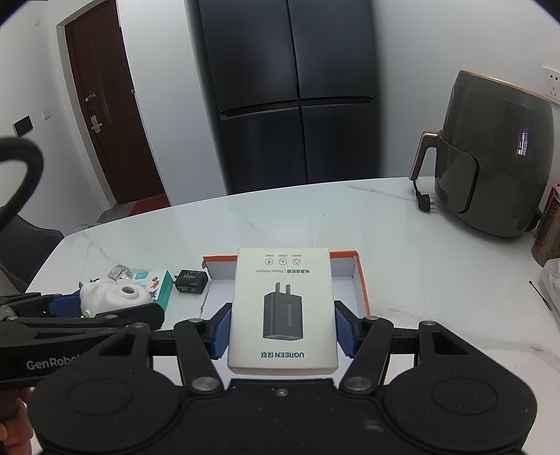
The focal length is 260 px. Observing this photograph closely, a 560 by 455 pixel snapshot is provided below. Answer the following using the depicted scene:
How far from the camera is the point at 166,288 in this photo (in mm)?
391

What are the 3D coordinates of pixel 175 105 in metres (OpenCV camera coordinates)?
(-0.523, -0.687, 1.074)

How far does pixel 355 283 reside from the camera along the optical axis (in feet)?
1.16

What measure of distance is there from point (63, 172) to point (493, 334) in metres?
2.65

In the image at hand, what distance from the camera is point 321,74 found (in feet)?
3.51

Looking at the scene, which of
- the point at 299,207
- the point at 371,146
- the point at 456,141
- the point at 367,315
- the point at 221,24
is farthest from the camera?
the point at 371,146

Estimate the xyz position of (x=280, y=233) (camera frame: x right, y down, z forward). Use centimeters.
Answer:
(-0.4, -2.2, 48.8)

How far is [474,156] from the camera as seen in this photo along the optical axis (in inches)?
13.40

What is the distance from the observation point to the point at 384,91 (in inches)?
43.97

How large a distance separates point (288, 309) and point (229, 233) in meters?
0.40

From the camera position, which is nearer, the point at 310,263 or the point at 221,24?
the point at 310,263

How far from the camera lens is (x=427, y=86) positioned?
2.504 feet

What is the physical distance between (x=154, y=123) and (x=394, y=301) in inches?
51.95

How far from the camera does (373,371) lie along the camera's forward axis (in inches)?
2.44

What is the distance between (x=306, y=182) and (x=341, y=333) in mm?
1382

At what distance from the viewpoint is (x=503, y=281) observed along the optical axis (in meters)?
0.32

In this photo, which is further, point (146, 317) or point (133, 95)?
point (133, 95)

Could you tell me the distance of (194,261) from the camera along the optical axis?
45.9cm

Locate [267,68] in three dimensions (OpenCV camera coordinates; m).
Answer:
(-0.070, -0.842, 1.034)

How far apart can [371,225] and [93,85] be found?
2.56 meters

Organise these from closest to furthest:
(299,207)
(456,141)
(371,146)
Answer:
(456,141)
(299,207)
(371,146)

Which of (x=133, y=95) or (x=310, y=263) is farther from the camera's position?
(x=133, y=95)

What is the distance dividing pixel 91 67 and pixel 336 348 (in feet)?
8.84
